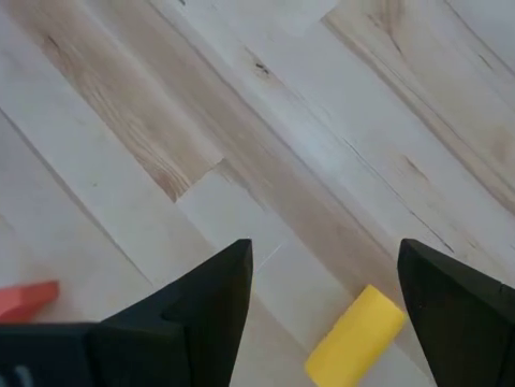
Question: Nudge the yellow block at x=361, y=337 a little leftward in the picture: are the red bar block at x=10, y=304 and the yellow block at x=361, y=337 then closer together or further apart?
Answer: closer together

Question: To push the red bar block at x=10, y=304 away from the yellow block at x=361, y=337, should I put my hand on the left or right side of the red bar block at x=10, y=304, as seen from the camera?
Answer: right

